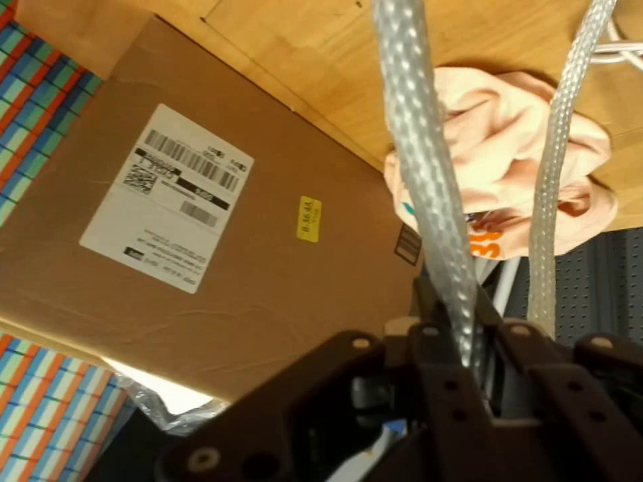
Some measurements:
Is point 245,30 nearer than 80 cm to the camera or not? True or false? True
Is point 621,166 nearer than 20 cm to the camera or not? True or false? False
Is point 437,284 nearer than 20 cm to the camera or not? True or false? True
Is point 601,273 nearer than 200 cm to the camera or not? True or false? True
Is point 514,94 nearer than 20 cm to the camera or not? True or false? False
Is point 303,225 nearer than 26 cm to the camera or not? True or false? False
